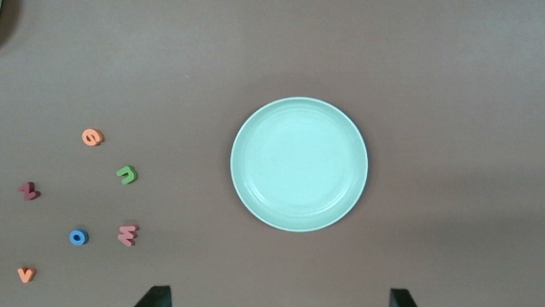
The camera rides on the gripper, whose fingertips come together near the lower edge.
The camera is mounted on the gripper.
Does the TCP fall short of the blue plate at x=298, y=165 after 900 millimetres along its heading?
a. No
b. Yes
a.
